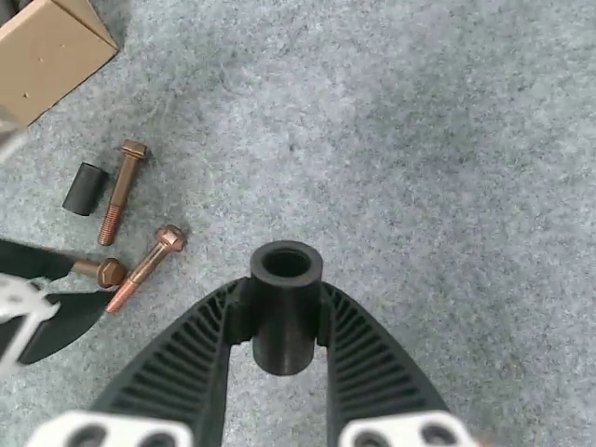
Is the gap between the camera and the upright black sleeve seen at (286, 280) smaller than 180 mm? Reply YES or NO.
YES.
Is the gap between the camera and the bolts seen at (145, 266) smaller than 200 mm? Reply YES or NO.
NO.
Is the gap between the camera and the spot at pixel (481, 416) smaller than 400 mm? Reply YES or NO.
YES.
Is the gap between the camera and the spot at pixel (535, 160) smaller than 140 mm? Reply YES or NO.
NO.
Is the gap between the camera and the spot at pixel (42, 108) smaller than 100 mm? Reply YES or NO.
NO.
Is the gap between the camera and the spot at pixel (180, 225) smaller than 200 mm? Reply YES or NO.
NO.
